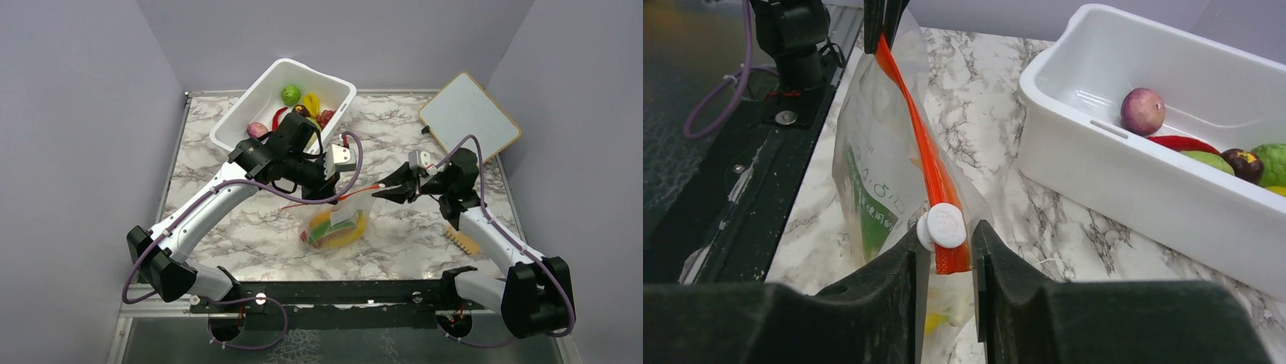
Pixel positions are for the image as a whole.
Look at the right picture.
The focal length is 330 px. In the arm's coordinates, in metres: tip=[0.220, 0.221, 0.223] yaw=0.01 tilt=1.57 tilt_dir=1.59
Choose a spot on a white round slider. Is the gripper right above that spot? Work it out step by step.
White round slider: pixel (947, 225)
Going straight down, the gripper lands at: (951, 224)
Offset right in the image ≈ -0.003 m
Offset up in the image ≈ -0.016 m
Image right, in the arm's axes = (cos(yaw), sin(yaw)) = (cos(0.01), sin(0.01)) = (1.000, 0.010)
Image up, in the arm's axes = (-sin(yaw), cos(yaw)) = (-0.010, 1.000)
Move = offset right × image right + offset up × image up = -0.003 × (1.000, 0.010) + (-0.016) × (-0.010, 1.000) = (-0.003, -0.016) m
Goal = tip + move = (0.220, 0.221) + (-0.003, -0.016) = (0.217, 0.205) m
Distance to move = √((-0.003)² + (-0.016)²) = 0.016 m
Lined up (within 0.02 m)? 0.016 < 0.02, so yes
